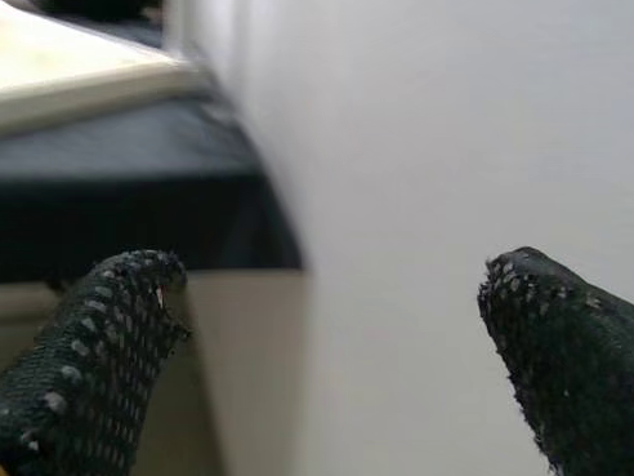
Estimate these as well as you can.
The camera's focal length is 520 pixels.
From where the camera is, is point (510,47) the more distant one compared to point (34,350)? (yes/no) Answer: Yes
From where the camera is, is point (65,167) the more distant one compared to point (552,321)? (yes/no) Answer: Yes
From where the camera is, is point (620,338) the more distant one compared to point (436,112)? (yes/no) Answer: No
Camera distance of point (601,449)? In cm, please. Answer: About 7 cm
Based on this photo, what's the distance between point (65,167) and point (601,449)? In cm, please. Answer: About 46 cm
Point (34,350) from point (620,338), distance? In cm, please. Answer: About 8 cm
